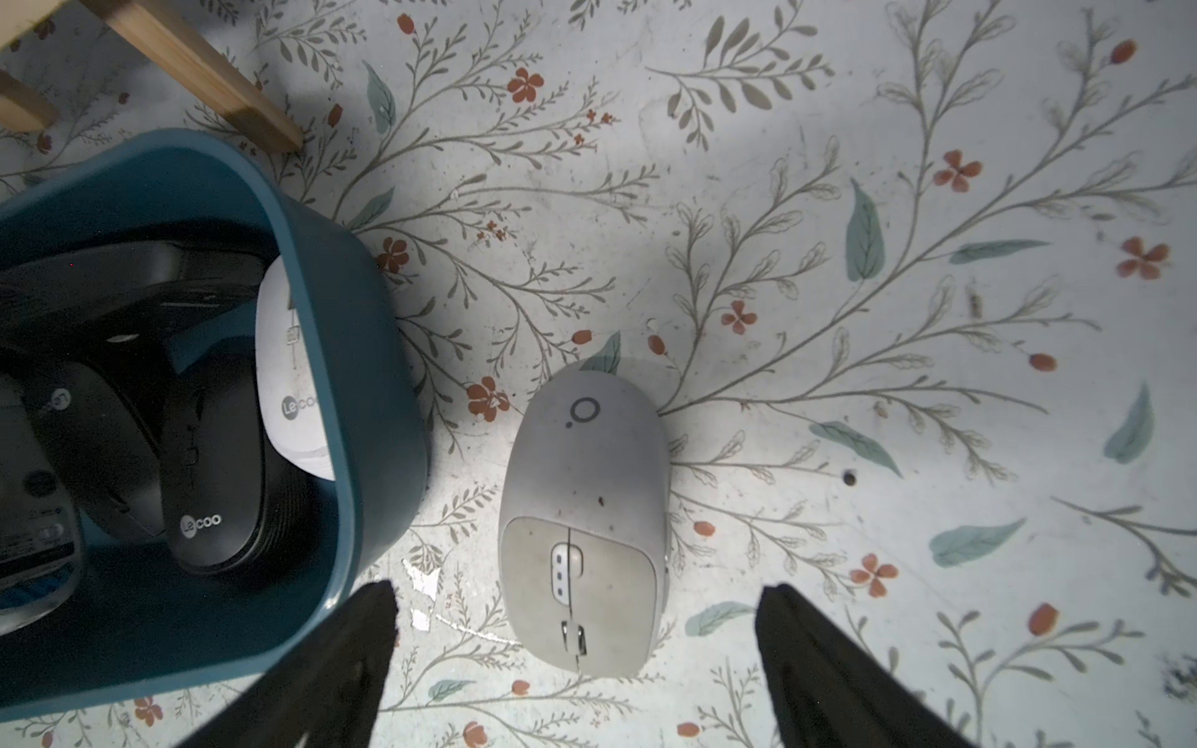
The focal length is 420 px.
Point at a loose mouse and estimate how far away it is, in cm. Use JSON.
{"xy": [583, 493], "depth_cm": 14.1}
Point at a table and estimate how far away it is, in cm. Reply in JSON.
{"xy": [907, 194], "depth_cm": 15.4}
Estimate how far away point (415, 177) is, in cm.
19.0
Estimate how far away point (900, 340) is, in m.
0.155
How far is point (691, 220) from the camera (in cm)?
16.8
